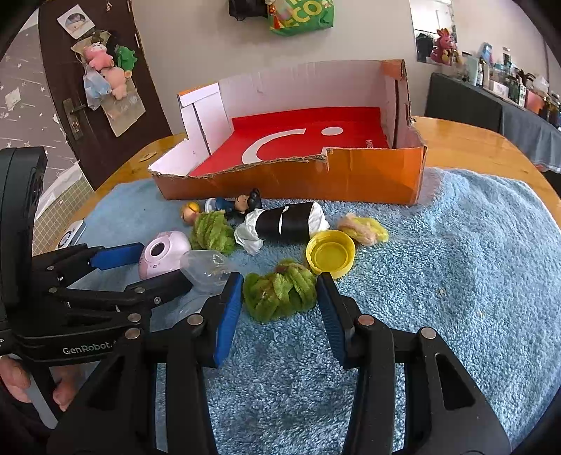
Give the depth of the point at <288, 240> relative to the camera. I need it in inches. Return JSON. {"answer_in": 5.8}
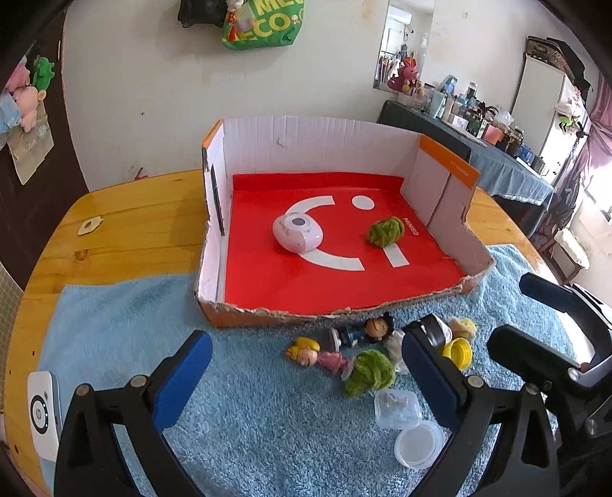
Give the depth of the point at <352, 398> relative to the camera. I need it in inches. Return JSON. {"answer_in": 6.0}
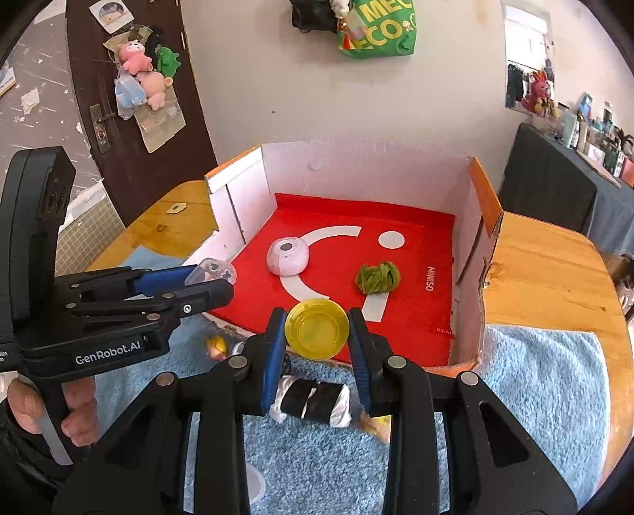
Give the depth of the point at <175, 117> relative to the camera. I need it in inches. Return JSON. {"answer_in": 43.8}
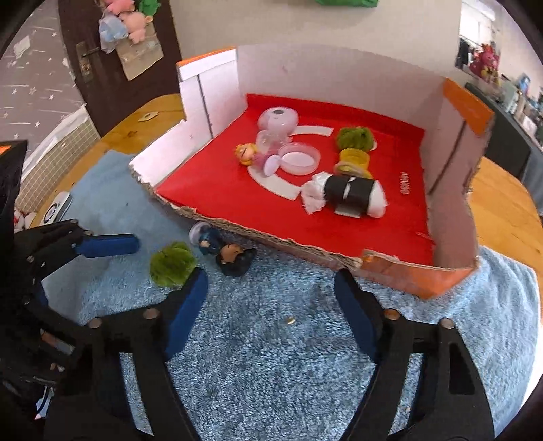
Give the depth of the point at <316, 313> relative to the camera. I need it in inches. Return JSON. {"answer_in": 4.7}
